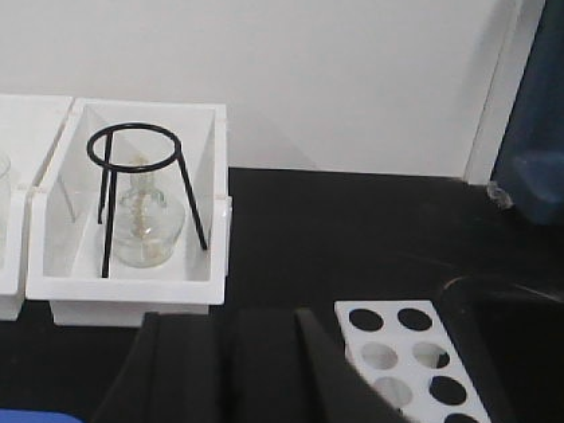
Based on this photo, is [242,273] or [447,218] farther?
[447,218]

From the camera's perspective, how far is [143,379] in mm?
92

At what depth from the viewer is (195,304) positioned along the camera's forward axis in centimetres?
53.7

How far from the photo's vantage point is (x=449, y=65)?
0.73 m

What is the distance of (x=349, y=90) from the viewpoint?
744 millimetres

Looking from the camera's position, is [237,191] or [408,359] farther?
[237,191]

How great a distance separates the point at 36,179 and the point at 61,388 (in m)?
0.17

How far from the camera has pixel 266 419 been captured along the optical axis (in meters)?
0.09

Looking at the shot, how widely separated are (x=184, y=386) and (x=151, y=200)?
0.51m

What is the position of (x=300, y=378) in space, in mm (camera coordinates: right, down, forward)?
(3, 24, 99)

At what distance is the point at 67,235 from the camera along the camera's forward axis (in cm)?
58.1

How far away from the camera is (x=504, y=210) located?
30.09 inches

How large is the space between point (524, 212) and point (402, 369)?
0.37 m

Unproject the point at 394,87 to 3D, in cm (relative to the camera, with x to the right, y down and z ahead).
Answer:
(12.5, -13.8, 74.6)

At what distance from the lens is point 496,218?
0.75 meters

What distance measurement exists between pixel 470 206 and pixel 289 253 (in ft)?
0.77

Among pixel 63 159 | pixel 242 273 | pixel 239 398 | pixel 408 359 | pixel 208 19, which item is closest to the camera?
pixel 239 398

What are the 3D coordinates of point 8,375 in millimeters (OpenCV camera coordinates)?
(-213, 128, 505)

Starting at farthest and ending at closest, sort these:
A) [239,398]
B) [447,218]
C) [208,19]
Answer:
[447,218]
[208,19]
[239,398]

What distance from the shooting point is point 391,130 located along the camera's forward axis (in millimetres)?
778

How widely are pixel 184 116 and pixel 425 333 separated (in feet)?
1.12

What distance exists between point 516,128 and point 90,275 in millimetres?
487

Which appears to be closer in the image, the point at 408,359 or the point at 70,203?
the point at 408,359
